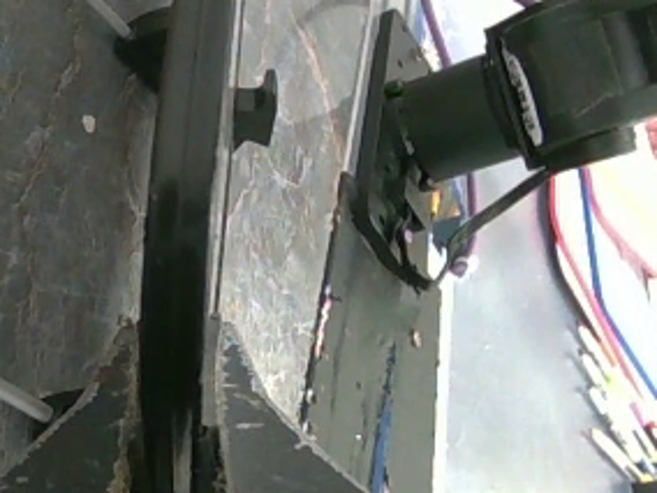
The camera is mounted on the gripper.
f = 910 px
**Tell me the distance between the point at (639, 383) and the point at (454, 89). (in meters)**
I'd say 0.541 m.

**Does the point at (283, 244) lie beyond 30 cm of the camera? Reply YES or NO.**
YES

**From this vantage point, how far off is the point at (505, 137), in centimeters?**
The point at (505, 137) sits about 51.3 cm away.

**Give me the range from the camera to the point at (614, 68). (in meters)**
Estimated at 0.468 m.

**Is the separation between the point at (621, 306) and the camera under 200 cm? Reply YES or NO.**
YES

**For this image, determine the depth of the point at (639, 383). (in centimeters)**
95.2 cm, roughly.

